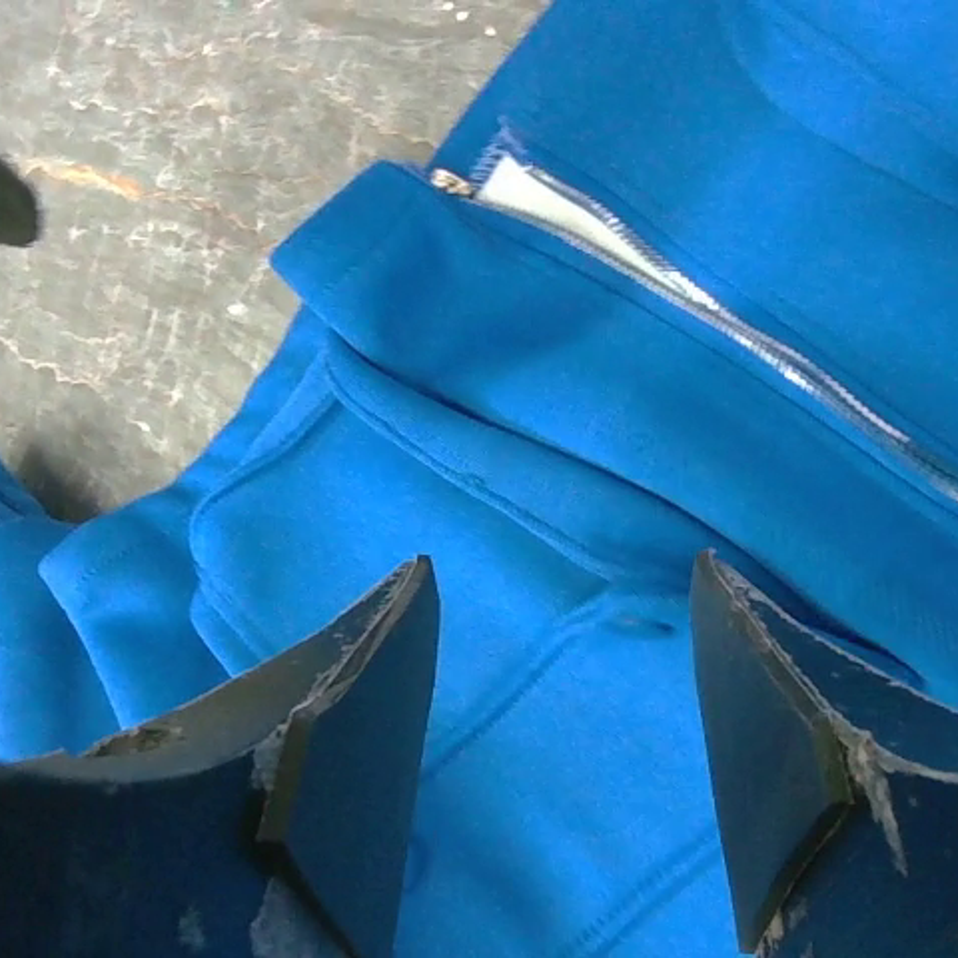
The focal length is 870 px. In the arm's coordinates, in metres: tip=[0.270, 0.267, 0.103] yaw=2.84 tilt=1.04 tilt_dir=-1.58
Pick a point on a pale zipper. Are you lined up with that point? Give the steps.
Pale zipper: at (673, 288)
Going straight down, the gripper lands at: (708, 569)
Gap right in the image ≈ -0.010 m
Gap up in the image ≈ 0.078 m
Image right, in the arm's axes = (cos(yaw), sin(yaw)) = (cos(2.84), sin(2.84)) = (-0.955, 0.297)
Image up, in the arm's axes = (-sin(yaw), cos(yaw)) = (-0.297, -0.955)
Move = gap right * image right + gap up * image up = -0.010 * (-0.955, 0.297) + 0.078 * (-0.297, -0.955) = (-0.014, -0.077) m
Target = tip + move = (0.270, 0.267) + (-0.014, -0.077) = (0.256, 0.190) m
Length of the move = sqrt((-0.014)^2 + (-0.077)^2) = 0.078 m
Lined up (within 0.02 m)? 0.078 >= 0.02, so no
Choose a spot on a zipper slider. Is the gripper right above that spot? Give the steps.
Zipper slider: at (444, 178)
Going straight down, the gripper lands at: (708, 569)
Gap right in the image ≈ -0.083 m
Gap up in the image ≈ 0.121 m
Image right, in the arm's axes = (cos(yaw), sin(yaw)) = (cos(2.84), sin(2.84)) = (-0.955, 0.297)
Image up, in the arm's axes = (-sin(yaw), cos(yaw)) = (-0.297, -0.955)
Move = gap right * image right + gap up * image up = -0.083 * (-0.955, 0.297) + 0.121 * (-0.297, -0.955) = (0.043, -0.140) m
Target = tip + move = (0.270, 0.267) + (0.043, -0.140) = (0.313, 0.127) m
Length of the move = sqrt(0.043^2 + (-0.140)^2) = 0.146 m
Lined up (within 0.02 m)? 0.146 >= 0.02, so no
